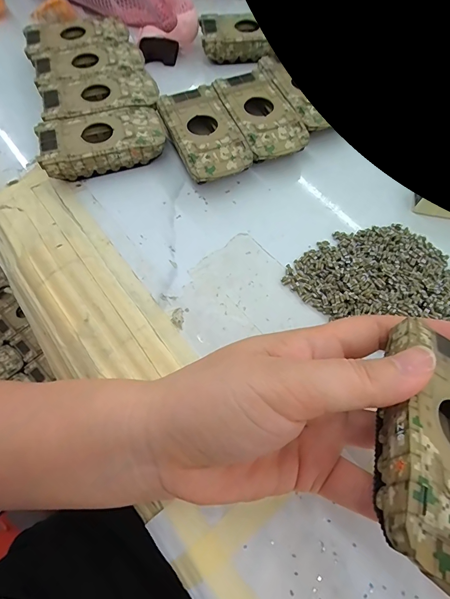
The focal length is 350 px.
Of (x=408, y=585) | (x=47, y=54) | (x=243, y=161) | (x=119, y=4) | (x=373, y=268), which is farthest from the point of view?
(x=119, y=4)

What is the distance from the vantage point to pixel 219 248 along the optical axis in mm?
256

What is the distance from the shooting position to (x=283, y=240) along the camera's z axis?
0.845 ft

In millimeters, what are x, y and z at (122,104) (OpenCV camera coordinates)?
(-85, -163, 292)

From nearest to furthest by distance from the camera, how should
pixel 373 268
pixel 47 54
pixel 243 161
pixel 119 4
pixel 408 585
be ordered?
pixel 408 585
pixel 373 268
pixel 243 161
pixel 47 54
pixel 119 4

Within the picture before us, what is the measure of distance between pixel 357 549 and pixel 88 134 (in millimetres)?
330

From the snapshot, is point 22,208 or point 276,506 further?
point 22,208

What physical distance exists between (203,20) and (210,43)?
0.03m

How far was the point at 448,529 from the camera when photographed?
0.11 m

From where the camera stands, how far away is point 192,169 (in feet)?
0.86

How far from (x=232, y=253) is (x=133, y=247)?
7.3cm

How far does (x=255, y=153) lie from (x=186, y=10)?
0.672 feet

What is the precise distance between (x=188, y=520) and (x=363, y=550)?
8.9 cm

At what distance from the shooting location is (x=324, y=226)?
0.858 ft

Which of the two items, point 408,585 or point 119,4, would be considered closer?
point 408,585

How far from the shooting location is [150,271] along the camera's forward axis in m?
0.25

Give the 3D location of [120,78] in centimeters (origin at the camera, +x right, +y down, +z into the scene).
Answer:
(-9.2, -19.5, 30.8)

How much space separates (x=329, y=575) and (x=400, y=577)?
1.35 inches

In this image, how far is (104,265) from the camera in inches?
9.70

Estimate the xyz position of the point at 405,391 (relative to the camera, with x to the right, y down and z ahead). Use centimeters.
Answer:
(6.6, 3.4, 12.7)

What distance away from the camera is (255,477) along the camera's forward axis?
0.15 m

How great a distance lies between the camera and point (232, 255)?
0.25 metres

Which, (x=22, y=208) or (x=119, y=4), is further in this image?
(x=119, y=4)
